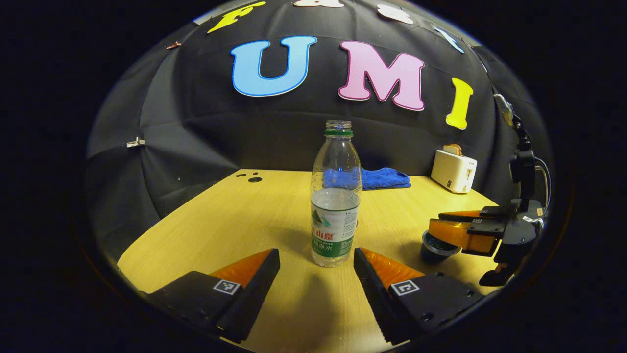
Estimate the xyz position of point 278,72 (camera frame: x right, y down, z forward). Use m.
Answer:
(-0.121, -0.412, 0.406)

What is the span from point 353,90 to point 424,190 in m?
0.472

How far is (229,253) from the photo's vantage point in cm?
21.3

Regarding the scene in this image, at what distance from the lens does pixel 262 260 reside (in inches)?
4.63

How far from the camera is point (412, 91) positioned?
0.415 m

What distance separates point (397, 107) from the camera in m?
0.458

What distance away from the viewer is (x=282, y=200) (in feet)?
1.327

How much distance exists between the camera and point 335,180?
6.19 inches

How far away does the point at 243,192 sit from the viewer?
44.0 cm

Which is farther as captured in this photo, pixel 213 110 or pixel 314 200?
pixel 213 110

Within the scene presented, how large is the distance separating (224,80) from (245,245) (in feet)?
2.056

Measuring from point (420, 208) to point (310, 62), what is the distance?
62.4 cm

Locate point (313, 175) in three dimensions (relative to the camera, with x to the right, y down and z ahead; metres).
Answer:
(0.000, -0.005, 0.173)

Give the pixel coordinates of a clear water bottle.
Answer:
(335,211)

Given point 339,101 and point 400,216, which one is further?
point 339,101

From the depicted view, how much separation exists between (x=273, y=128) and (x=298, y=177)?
0.222 metres

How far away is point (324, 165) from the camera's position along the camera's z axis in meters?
0.159

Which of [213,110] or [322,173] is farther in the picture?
[213,110]

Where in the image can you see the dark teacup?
[437,249]
